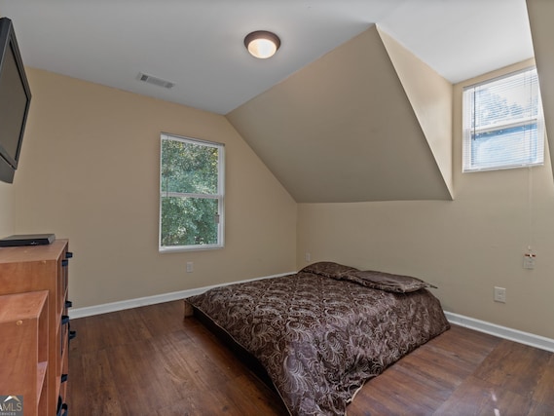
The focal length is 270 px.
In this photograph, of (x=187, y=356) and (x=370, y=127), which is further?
(x=370, y=127)

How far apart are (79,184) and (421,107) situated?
3391 mm

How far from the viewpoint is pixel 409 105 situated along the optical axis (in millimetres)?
2403

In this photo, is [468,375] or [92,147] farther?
[92,147]

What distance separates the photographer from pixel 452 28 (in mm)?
2048

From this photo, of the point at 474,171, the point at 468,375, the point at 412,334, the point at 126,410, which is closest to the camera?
the point at 126,410

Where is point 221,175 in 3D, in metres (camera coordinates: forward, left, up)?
(3.79, 0.77, 0.44)

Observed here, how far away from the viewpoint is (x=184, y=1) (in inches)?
69.7

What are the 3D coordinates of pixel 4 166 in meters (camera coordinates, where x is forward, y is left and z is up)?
(1.45, 1.47, 0.23)

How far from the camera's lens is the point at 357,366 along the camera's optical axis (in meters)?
1.86

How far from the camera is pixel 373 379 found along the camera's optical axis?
1.87m

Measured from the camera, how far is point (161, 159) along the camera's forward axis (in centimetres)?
329

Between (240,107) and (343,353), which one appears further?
(240,107)

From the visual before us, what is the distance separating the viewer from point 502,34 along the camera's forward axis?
6.88ft

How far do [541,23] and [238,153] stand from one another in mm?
3141

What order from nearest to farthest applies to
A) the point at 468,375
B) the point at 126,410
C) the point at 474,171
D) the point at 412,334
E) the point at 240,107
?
the point at 126,410 < the point at 468,375 < the point at 412,334 < the point at 474,171 < the point at 240,107

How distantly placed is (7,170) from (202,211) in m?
2.18

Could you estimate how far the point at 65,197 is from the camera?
8.89ft

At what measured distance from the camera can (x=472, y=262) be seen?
8.92ft

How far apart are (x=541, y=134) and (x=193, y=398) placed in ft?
10.8

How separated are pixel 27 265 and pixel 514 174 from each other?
3.41m

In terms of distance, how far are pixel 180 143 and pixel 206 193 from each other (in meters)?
0.71

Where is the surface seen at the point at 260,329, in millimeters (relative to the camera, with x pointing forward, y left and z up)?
(1870, 115, -829)
